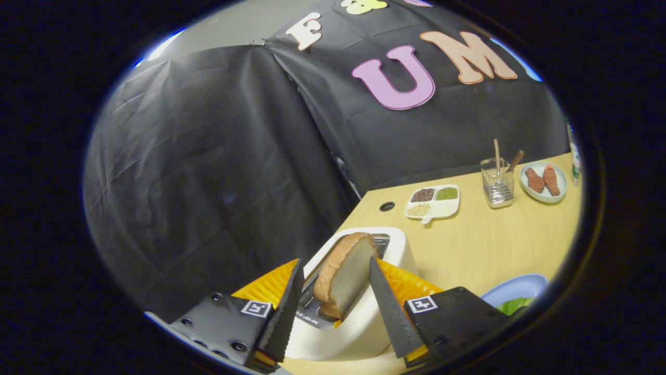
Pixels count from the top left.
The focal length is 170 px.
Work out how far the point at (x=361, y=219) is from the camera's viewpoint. Estimated at 0.559 m.
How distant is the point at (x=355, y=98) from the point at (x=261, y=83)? Somewhere around 0.490 m.
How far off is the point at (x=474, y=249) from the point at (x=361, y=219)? About 0.374 m.
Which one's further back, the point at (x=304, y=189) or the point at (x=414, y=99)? The point at (x=304, y=189), it's more distant.
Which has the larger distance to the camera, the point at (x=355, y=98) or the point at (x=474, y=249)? The point at (x=355, y=98), by depth.
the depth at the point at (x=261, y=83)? Maybe 0.617 m.
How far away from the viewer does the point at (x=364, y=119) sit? 0.684 m from the camera.
